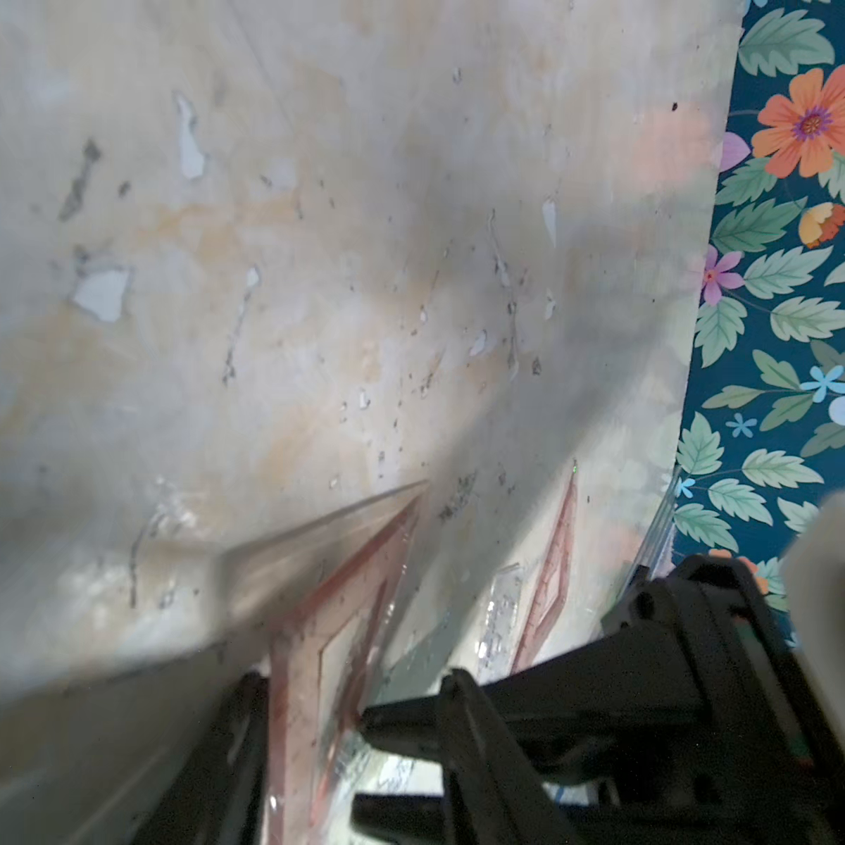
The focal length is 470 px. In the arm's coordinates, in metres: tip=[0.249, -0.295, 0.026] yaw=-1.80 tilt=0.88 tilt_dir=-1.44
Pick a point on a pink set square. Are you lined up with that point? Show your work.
Pink set square: at (329, 621)
Going straight down, the gripper lands at: (361, 692)
Offset right in the picture ≈ 0.007 m (measured parallel to the ground, though from here the point appears left of the landing spot)
Offset up in the picture ≈ 0.004 m
Picture right, in the arm's axes = (cos(yaw), sin(yaw)) = (cos(-1.80), sin(-1.80)) = (-0.227, -0.974)
Picture up, in the arm's axes = (-sin(yaw), cos(yaw)) = (0.974, -0.227)
Move = offset right * picture right + offset up * picture up = 0.007 * (-0.227, -0.974) + 0.004 * (0.974, -0.227) = (0.002, -0.008) m
Target = tip + move = (0.249, -0.295) + (0.002, -0.008) = (0.251, -0.303) m
Distance to move = sqrt(0.002^2 + (-0.008)^2) = 0.008 m
Lined up (within 0.02 m)? 0.008 < 0.02, so yes
